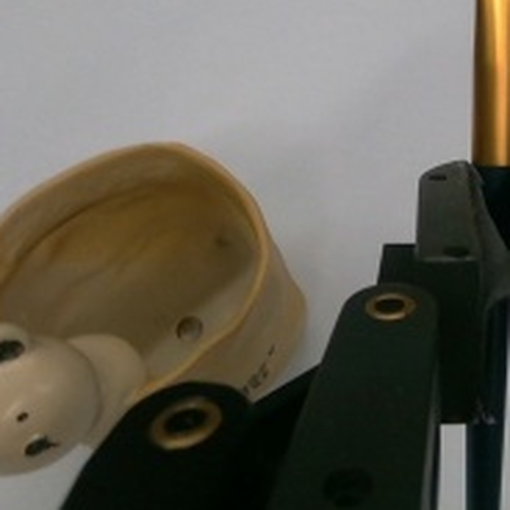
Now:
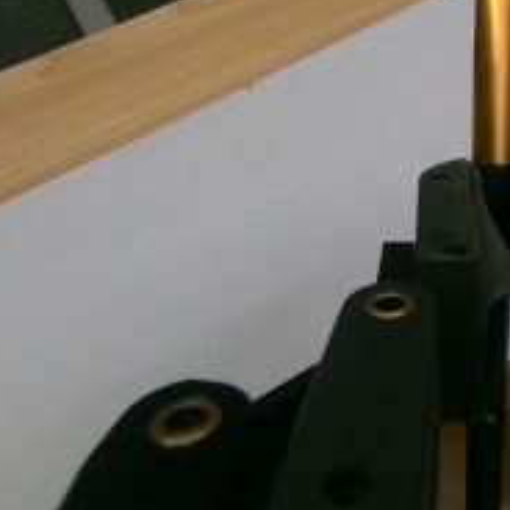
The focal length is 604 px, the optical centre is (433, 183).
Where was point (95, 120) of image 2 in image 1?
out of view
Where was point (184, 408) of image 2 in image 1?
on the gripper
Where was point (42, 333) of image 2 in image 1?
out of view
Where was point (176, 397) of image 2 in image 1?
on the gripper
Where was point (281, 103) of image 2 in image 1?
out of view
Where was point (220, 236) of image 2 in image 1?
out of view
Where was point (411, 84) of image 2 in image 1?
out of view
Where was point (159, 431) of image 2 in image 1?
on the gripper
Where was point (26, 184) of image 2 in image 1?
out of view
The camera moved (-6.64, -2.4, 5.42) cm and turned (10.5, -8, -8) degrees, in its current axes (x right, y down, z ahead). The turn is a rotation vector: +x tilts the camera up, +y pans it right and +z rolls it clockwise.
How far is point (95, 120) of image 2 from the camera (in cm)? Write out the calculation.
In image 1: out of view, so can't triangulate
Depth ≈ 27.8 cm
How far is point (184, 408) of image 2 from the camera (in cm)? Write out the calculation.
In image 1: it moves with the camera, so can't triangulate
Depth ≈ 6.1 cm
